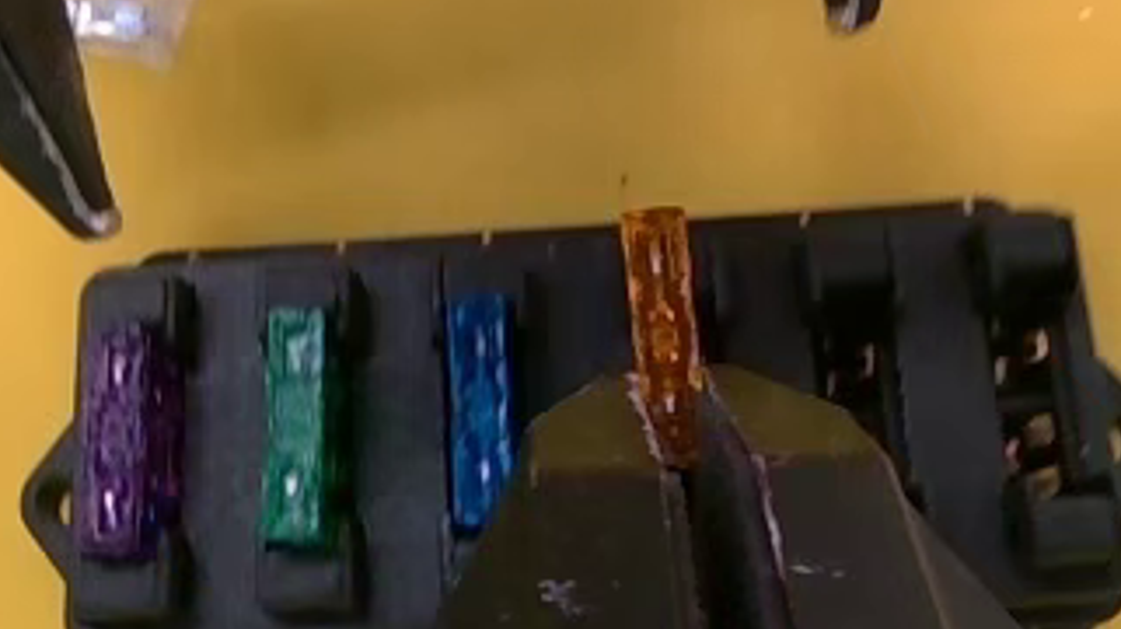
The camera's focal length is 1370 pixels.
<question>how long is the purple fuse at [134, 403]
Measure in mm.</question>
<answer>22 mm</answer>
